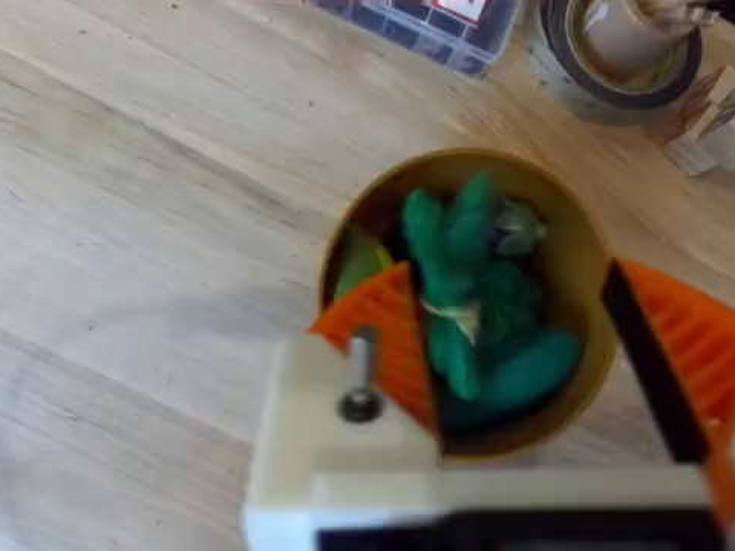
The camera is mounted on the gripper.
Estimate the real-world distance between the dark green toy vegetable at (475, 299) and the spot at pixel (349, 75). 0.195 m
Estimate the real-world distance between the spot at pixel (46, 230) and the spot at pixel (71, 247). 0.017 m
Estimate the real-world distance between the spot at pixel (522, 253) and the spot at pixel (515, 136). 0.121 m
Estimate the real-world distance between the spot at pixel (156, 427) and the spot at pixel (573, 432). 0.249 m
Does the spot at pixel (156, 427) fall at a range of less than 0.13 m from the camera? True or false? False
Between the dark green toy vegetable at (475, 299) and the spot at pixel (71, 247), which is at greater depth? The spot at pixel (71, 247)
